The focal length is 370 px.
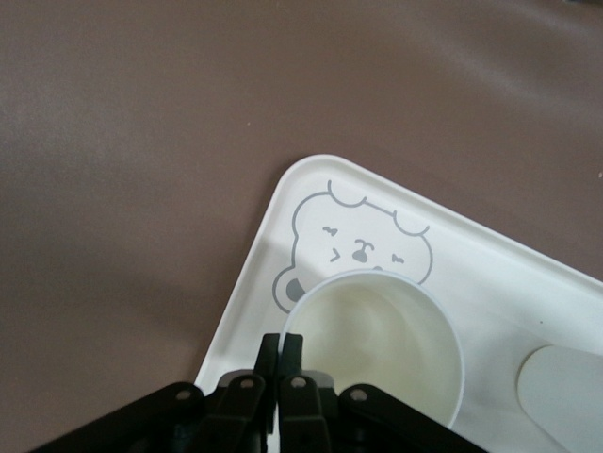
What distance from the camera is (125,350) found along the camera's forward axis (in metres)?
0.216

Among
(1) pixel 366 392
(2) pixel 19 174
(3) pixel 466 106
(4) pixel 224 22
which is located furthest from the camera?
(3) pixel 466 106

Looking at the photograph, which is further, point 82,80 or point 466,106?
point 466,106

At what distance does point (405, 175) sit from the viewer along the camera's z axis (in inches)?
9.89

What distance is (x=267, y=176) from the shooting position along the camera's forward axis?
0.765ft

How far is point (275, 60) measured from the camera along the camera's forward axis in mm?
235

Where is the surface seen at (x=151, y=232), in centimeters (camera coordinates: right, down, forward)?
(-9.2, 0.1, 22.0)

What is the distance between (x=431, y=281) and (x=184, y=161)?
0.592ft

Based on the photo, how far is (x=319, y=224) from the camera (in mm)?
234

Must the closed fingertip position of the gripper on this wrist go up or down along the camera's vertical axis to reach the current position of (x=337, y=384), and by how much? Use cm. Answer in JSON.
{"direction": "down", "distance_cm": 2.5}

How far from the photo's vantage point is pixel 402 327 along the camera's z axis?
7.45 inches

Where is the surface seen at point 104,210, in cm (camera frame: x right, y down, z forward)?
(-11.9, -1.2, 21.5)

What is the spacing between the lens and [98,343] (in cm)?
21.3

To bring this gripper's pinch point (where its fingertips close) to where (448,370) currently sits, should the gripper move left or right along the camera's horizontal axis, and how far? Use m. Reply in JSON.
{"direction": "right", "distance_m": 0.074}

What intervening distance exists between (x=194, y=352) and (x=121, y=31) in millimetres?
199

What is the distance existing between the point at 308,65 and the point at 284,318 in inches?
6.47

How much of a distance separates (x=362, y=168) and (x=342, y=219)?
35mm

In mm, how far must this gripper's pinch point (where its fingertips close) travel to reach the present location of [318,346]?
52

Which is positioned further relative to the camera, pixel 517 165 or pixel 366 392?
pixel 517 165

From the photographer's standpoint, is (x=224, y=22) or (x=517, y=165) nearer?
(x=224, y=22)

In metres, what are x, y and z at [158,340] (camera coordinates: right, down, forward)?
(-0.088, 0.066, 0.220)

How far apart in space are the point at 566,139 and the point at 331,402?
0.280 meters

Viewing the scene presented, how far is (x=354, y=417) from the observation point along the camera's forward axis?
104 millimetres

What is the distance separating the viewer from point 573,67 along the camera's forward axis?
27.9 centimetres

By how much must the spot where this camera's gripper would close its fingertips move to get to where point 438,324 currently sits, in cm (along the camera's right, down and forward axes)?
(7.1, -2.0, 0.0)

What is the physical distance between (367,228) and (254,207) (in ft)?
0.245

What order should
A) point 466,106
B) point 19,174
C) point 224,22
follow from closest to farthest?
point 19,174, point 224,22, point 466,106
